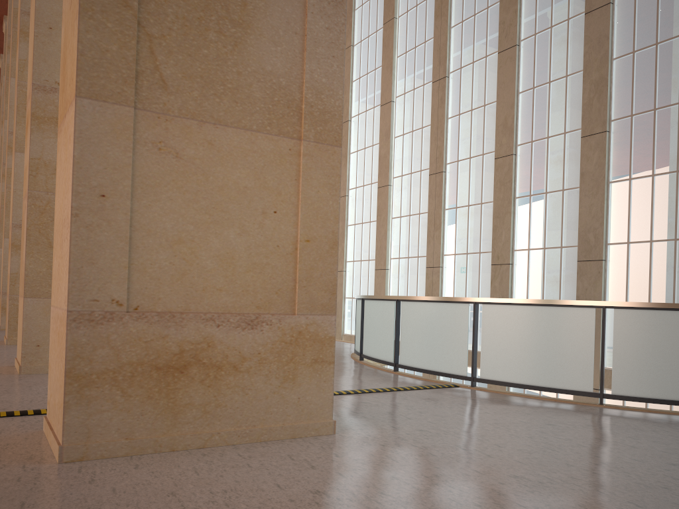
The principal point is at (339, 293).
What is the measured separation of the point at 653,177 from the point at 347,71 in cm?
1648

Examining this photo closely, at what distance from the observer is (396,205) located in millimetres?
24091

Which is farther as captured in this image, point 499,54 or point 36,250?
point 499,54

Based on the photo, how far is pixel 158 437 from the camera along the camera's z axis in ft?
19.9

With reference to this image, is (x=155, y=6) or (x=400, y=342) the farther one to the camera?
(x=400, y=342)

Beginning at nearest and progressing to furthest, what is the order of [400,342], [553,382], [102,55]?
[102,55] < [553,382] < [400,342]

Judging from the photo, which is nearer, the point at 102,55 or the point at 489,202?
the point at 102,55

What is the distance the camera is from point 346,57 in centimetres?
2760

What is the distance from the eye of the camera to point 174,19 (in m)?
6.16

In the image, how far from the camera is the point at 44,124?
1141cm

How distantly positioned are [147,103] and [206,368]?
284 cm

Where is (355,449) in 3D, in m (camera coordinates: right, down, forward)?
(0.17, 1.73, 6.47)

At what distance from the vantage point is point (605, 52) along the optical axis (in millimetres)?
16017

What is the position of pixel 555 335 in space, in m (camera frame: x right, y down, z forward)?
(3.82, 0.76, 10.37)

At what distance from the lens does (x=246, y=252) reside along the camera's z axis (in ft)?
21.7

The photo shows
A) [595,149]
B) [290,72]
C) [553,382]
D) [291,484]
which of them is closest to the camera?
[291,484]

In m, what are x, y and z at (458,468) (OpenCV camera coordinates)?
(1.19, 1.76, 5.88)

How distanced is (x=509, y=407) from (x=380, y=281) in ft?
50.7

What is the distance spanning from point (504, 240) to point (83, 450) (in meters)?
15.7

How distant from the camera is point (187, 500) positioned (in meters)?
4.71

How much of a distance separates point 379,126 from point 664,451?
20.7 metres

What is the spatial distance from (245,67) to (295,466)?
14.3 ft

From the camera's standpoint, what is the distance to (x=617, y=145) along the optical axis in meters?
15.8
